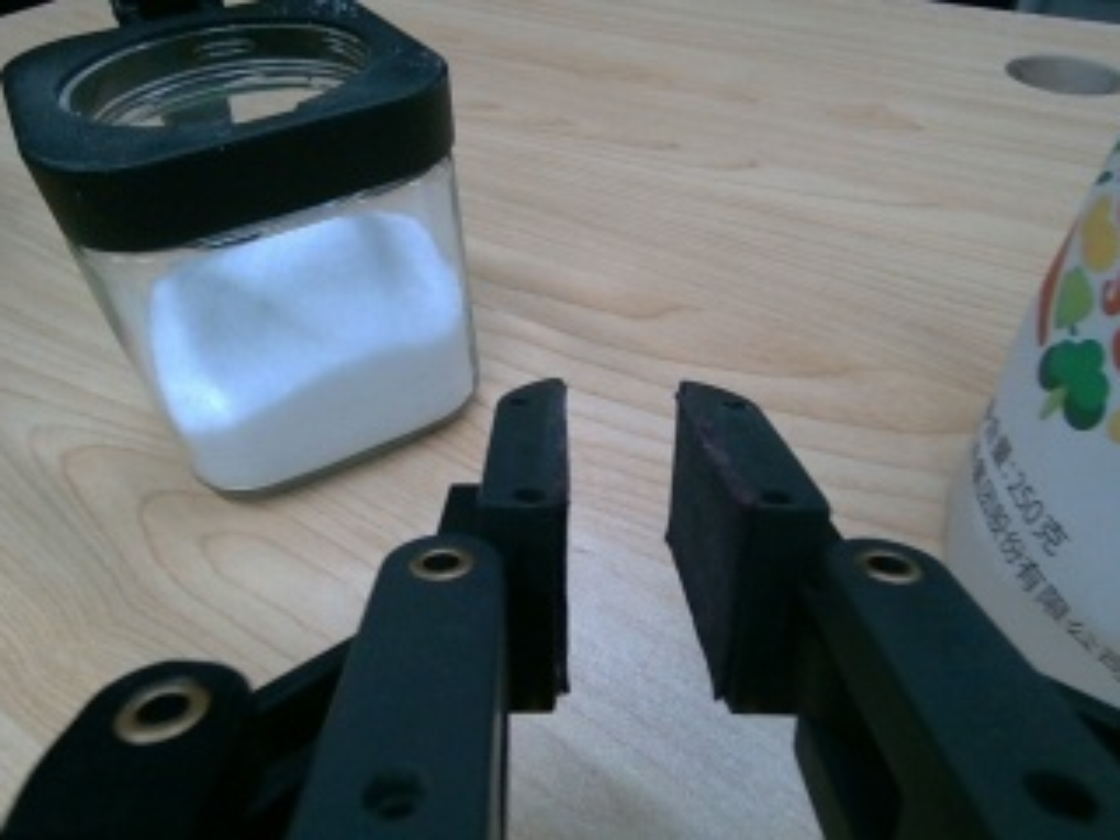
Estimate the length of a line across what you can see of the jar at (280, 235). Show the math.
Physical span ≈ 6.9 cm
Edges: (87, 286), (457, 190)
Span in the image = √((457 − 87)² + (286 − 190)²) = 382 px
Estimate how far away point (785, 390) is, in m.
0.194
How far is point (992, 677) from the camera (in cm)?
5.6
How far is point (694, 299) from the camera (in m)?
0.224
